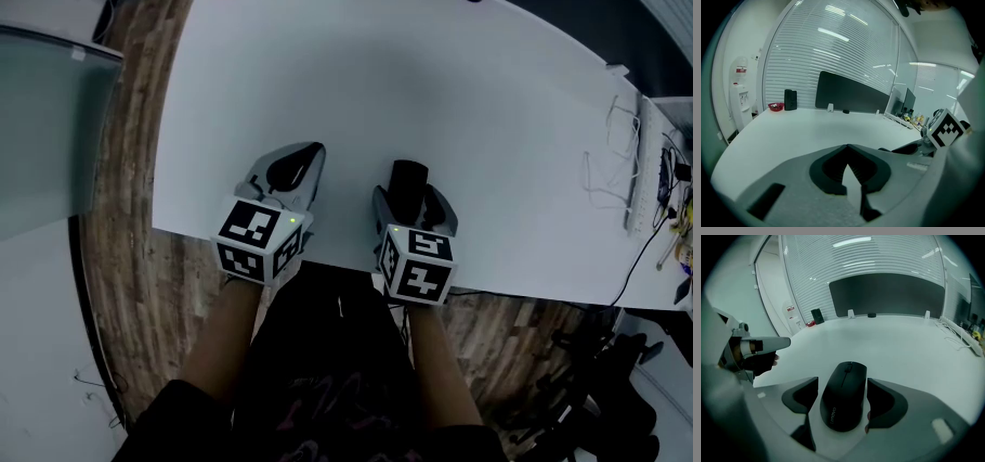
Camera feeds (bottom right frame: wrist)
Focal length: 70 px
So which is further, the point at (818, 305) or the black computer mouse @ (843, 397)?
point at (818, 305)
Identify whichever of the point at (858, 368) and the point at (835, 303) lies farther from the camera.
point at (835, 303)
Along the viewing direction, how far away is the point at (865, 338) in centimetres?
21.6
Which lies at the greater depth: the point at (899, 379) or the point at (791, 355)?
point at (791, 355)
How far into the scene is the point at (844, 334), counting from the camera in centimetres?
26.7
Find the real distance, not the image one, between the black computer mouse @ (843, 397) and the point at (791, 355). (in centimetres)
27.4
